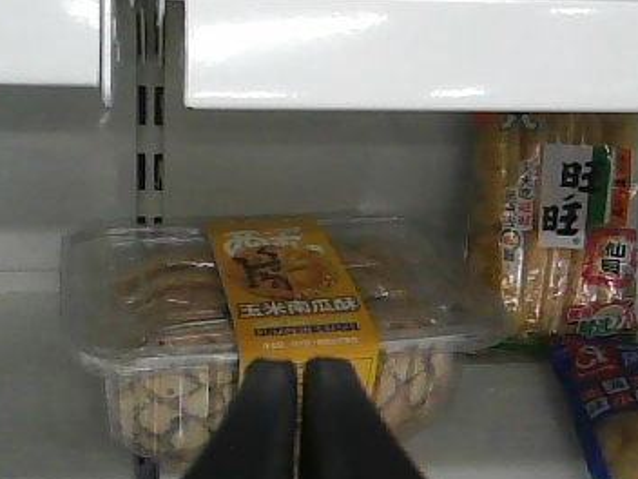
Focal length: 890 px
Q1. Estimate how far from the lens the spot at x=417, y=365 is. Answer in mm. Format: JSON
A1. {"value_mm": 480}

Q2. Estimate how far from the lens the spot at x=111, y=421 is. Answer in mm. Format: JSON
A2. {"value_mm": 471}

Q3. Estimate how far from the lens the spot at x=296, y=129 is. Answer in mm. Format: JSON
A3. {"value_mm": 622}

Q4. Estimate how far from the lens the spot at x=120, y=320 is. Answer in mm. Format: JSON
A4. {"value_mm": 465}

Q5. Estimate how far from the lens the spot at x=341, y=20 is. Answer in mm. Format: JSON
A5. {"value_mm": 219}

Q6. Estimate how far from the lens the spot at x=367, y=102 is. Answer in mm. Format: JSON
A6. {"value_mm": 223}

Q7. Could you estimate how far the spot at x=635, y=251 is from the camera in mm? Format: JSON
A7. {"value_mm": 606}

